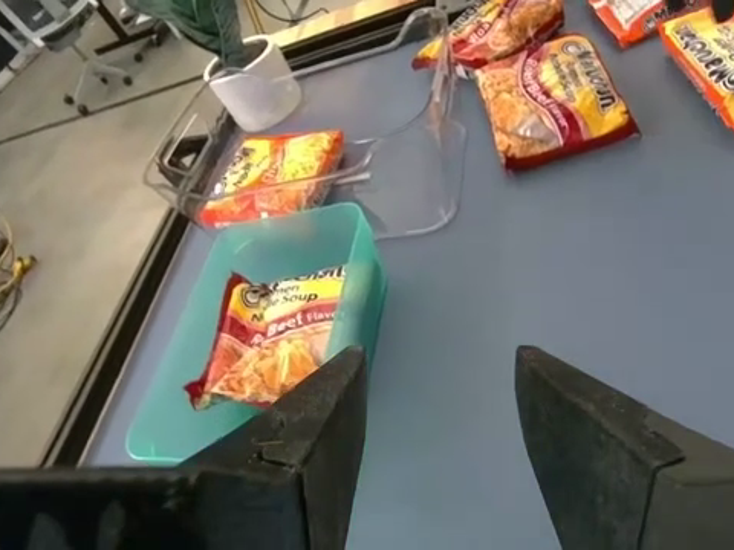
Operator: camera to the teal bin at column 155, row 436 distance pls
Answer in a sentence.
Robot: The depth is 12 in.
Operator: Find the depth of the surface at column 673, row 190. Answer in a sentence.
Robot: Its depth is about 13 in.
Operator: In this image, which is closer: the surface at column 141, row 514 or the surface at column 630, row 327? Answer in a sentence.
Robot: The surface at column 141, row 514 is closer.
Operator: Which is farther out, the surface at column 170, row 312 or the surface at column 508, row 153? Answer in a sentence.
Robot: The surface at column 170, row 312 is more distant.
Operator: Which one is more in the foreground, the surface at column 124, row 214 or the surface at column 12, row 202? Answer in a sentence.
Robot: The closer one is the surface at column 124, row 214.
Operator: I need the actual distance from the surface at column 630, row 327 to the teal bin at column 155, row 436, not the on-screen one. Answer in a sentence.
Robot: It's about 12 in.
Operator: In the actual world, the surface at column 141, row 514 is how far from the surface at column 508, row 153? Tell me briefly.
Robot: Straight line: 15 in.
